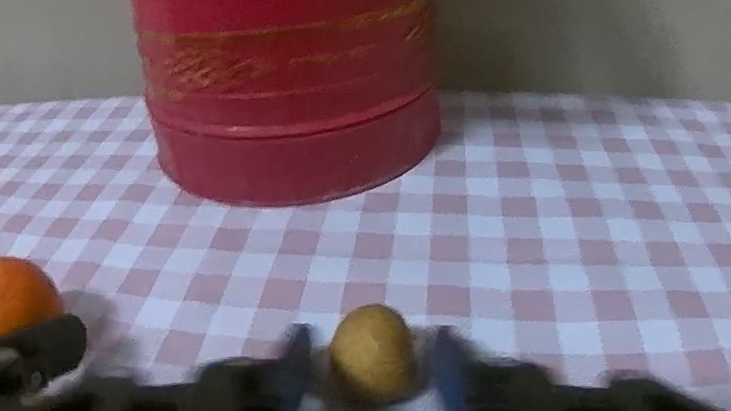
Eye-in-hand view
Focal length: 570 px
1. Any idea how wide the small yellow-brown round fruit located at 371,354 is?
I'd put it at 0.9 in.
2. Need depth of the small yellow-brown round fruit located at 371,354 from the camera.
Maybe 5.4 in.
